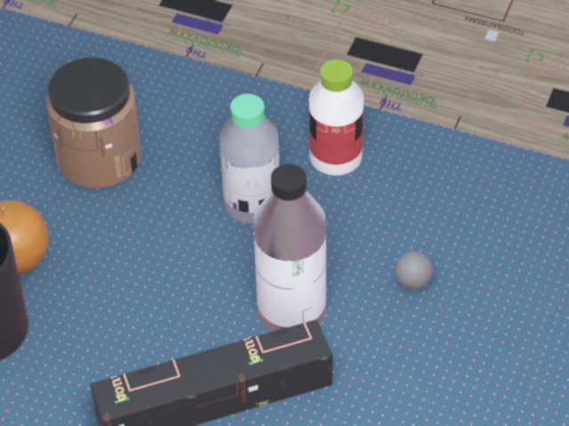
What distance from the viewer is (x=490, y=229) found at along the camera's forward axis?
1.66 m

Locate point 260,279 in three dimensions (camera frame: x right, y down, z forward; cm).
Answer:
(-2.1, 5.8, 153.5)

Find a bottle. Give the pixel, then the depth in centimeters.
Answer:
(336, 120), 164.3 centimeters

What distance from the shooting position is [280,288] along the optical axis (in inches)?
60.01

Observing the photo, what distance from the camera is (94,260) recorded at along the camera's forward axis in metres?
1.64

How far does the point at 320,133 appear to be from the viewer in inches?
65.51

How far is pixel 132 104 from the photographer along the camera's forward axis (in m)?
1.65

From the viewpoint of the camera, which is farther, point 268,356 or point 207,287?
point 207,287

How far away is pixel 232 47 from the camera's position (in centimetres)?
310.3

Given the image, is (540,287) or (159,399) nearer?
(159,399)

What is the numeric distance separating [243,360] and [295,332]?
0.05m

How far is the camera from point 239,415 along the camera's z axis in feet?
5.00

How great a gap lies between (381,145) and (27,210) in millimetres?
360

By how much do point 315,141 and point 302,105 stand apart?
94 mm

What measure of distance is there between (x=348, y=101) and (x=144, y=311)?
0.27 meters

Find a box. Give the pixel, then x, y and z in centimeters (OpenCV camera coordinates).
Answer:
(218, 380), at (-5.6, 14.3, 149.1)

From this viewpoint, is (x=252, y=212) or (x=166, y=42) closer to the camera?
(x=252, y=212)

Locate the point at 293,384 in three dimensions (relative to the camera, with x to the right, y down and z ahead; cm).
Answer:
(0.8, 15.0, 152.0)

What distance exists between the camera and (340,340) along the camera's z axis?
1574mm
